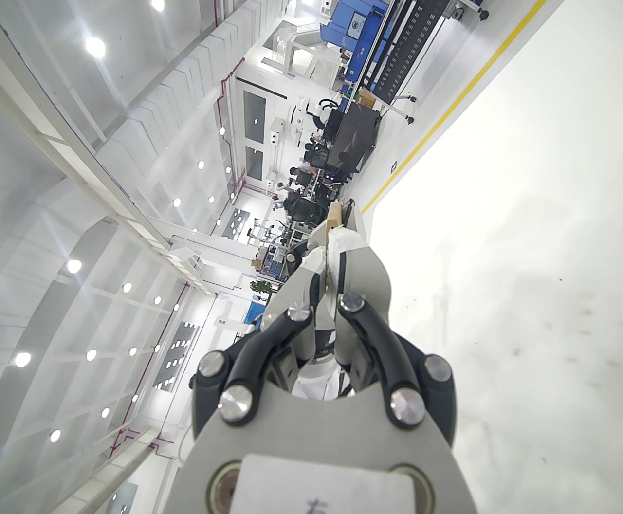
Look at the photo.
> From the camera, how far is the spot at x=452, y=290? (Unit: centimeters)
33 cm
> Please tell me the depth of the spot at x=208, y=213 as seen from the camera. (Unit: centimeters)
602 cm
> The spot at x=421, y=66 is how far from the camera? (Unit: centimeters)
281 cm
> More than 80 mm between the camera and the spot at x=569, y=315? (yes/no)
Yes
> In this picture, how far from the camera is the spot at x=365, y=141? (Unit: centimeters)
383 cm
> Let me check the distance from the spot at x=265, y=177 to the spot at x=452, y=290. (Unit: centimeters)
656 cm
